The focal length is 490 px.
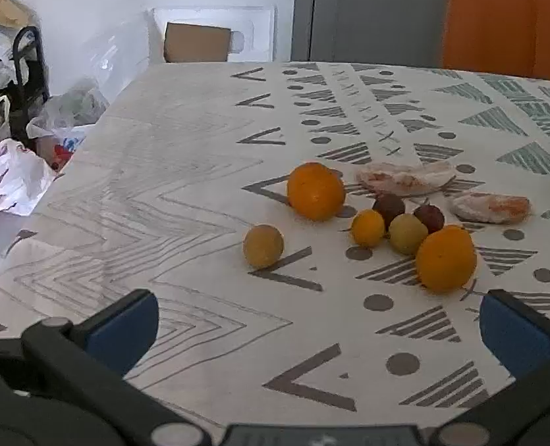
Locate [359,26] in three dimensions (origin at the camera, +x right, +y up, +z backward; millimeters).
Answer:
(305, 726, -1695)

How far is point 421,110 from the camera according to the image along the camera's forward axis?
0.494 meters

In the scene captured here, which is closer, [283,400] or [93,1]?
[283,400]

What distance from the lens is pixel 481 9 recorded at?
0.772 m

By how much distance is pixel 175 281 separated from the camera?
292 millimetres

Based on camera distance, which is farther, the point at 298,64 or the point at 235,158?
the point at 298,64

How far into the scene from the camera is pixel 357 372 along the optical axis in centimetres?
24.3

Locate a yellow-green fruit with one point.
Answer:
(407, 233)

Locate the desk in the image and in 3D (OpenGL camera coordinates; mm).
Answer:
(194,158), at (-68, 53, -405)

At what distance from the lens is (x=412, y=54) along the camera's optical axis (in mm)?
1763

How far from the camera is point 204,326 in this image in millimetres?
264

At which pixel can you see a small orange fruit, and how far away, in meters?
(367,228), 0.319 meters

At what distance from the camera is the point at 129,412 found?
2.69 inches

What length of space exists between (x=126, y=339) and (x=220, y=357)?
5.26 inches

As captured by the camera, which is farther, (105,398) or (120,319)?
(120,319)

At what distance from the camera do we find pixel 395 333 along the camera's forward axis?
0.265m

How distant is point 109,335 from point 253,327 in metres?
0.158

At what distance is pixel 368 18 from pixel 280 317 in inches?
65.21

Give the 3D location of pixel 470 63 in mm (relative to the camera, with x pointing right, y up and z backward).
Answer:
(342, 278, -780)

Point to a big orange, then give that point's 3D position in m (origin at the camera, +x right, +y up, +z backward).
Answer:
(445, 258), at (0.101, -0.022, -0.280)

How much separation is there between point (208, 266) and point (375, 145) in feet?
0.654
